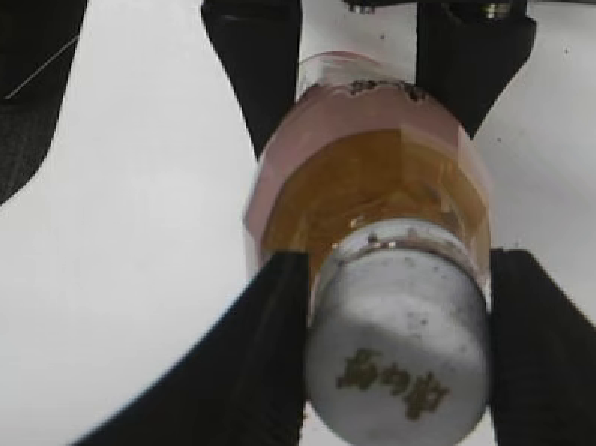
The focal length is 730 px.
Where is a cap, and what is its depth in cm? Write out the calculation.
Pixel: (397, 355)
Edge pixels: (307, 352), (487, 352)
Span in the image = 487 - 307 = 180 px
Physical span ~ 2.6 cm
Depth = focal length * physical span / span in the image = 730 * 2.6 / 180 = 10.5 cm
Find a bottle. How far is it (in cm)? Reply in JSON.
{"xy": [370, 183], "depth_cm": 14.1}
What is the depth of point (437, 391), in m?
0.107
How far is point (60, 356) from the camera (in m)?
0.322
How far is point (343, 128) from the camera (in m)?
0.155
